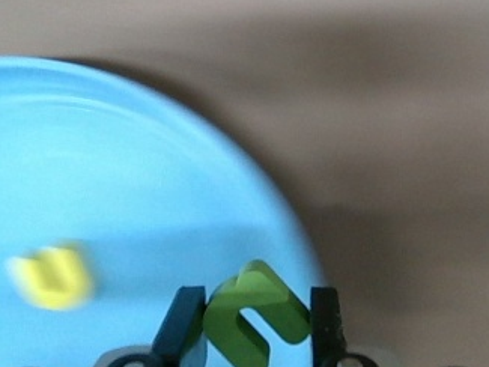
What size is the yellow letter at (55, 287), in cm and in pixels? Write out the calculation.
Actual size ≈ 2.5 cm
Edges: (43, 248), (63, 309)
Size in pixels = √((63 − 43)² + (309 − 248)²) = 64 px
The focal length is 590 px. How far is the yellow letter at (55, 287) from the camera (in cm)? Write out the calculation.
Depth = focal length × actual size / size in pixels = 590 × 2.5 / 64 = 23.0 cm
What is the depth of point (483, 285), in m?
0.212
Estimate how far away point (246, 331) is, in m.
0.146
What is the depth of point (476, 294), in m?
0.213
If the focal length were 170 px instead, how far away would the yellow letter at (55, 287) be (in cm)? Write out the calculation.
Depth = focal length × actual size / size in pixels = 170 × 2.5 / 64 = 6.6 cm
